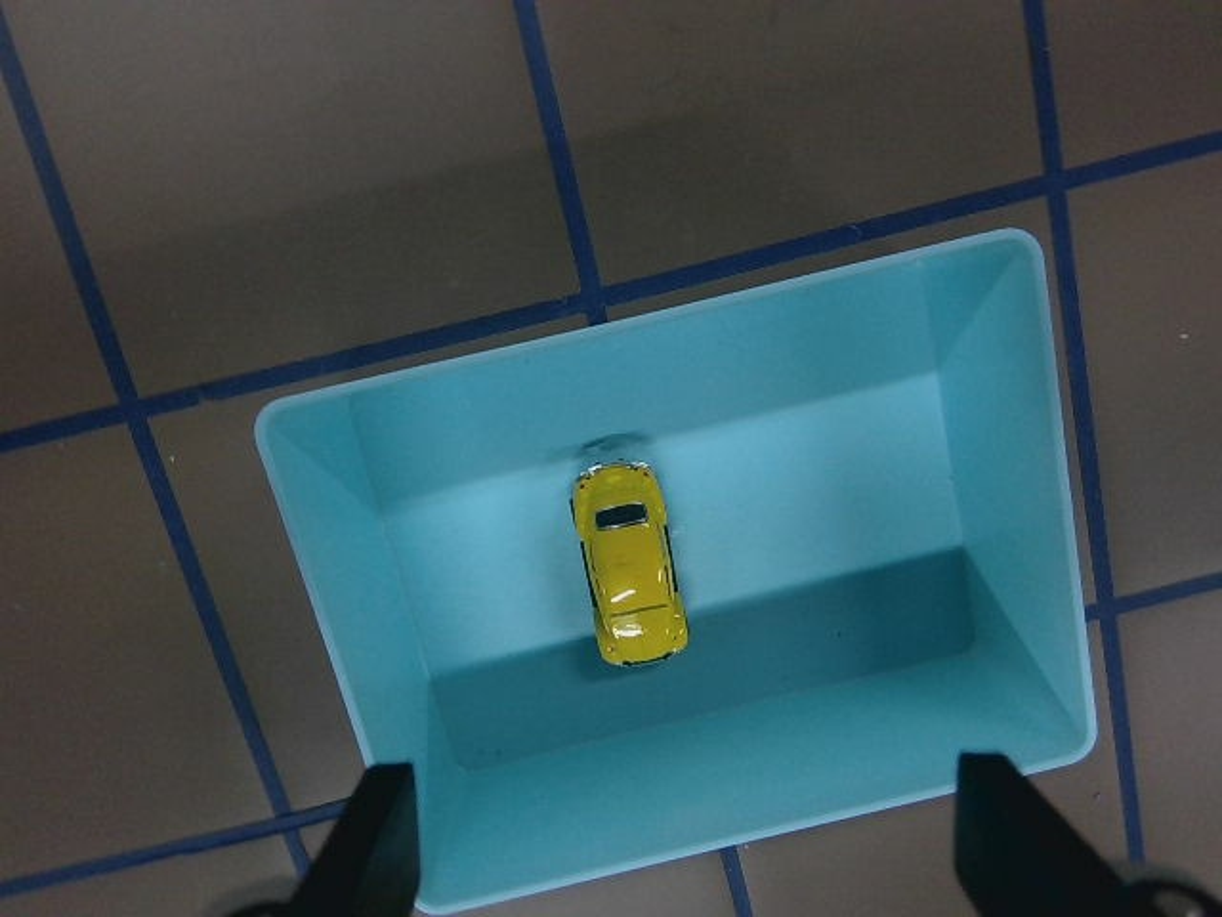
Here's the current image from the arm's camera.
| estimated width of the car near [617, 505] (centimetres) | 4.3 |
